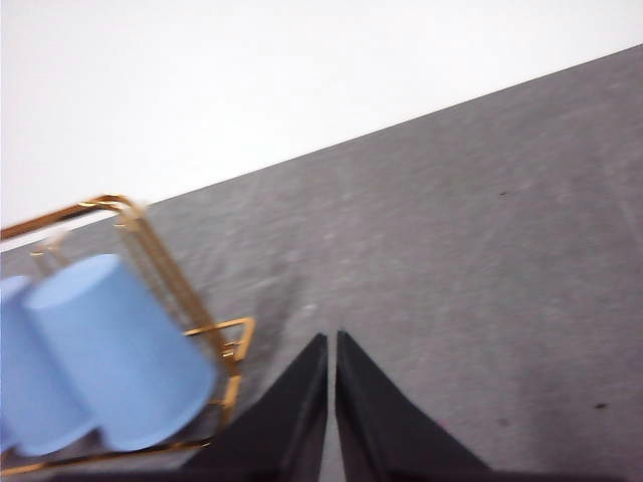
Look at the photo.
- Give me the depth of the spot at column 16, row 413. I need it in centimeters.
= 30.5
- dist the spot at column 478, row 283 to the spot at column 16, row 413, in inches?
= 13.5
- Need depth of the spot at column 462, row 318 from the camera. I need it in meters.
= 0.333
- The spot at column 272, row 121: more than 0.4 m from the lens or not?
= yes
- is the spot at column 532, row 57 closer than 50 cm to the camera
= no
